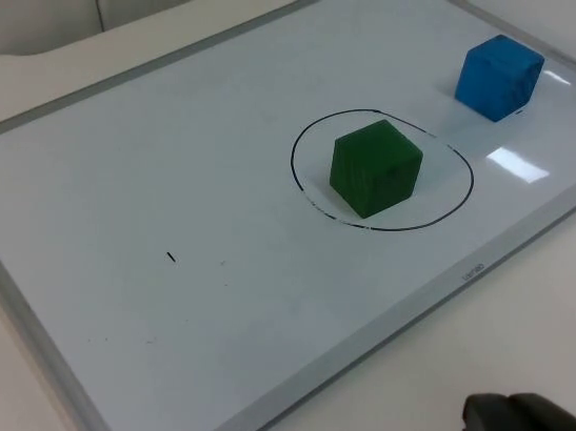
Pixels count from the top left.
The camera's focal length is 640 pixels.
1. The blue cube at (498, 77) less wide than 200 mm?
Yes.
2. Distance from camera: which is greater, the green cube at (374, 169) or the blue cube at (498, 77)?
The blue cube.
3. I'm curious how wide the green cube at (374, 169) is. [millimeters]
74 mm.
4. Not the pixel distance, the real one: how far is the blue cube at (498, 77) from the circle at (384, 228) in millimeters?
181 mm.
